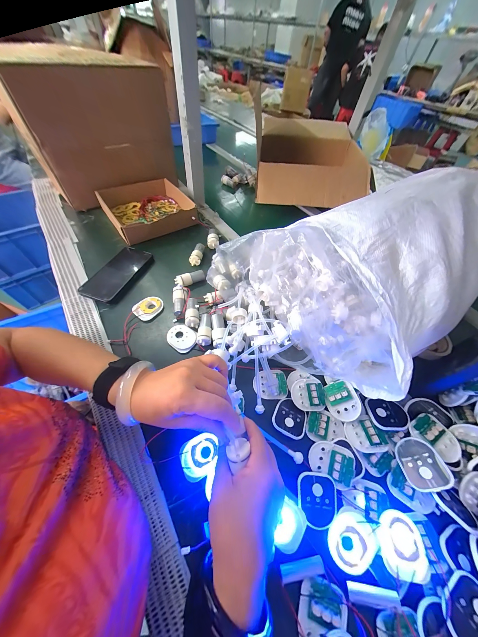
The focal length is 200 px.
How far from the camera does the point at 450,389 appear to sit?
0.313 meters

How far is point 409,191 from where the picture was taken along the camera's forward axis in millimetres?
362

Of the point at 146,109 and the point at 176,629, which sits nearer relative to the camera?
the point at 176,629

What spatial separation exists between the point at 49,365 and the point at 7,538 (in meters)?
0.158

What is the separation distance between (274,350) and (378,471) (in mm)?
221

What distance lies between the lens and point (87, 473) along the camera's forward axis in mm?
227

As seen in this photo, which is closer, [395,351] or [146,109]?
[395,351]

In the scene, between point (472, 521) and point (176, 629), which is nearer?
point (176, 629)

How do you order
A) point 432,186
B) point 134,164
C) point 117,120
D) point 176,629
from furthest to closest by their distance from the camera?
point 134,164, point 117,120, point 432,186, point 176,629

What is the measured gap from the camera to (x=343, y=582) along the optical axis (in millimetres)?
228

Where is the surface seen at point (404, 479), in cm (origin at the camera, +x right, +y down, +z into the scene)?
(22.7, 22.2, 27.7)

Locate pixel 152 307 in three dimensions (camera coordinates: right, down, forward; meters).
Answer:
(-0.182, -0.023, 0.422)

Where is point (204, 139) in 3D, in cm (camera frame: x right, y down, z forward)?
(-18.8, -96.5, 108.4)

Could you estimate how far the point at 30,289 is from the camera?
1.116 meters

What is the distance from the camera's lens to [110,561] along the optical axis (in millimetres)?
166

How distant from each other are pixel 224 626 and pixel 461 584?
26.5cm

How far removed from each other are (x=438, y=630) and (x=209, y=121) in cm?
161.2

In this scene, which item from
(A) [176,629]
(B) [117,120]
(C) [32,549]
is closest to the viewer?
(C) [32,549]

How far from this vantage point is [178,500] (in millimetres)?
262

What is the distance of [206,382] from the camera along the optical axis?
218mm

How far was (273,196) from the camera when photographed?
2.298 ft

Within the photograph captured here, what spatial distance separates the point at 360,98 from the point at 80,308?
1.159 metres

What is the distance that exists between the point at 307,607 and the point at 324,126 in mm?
1261
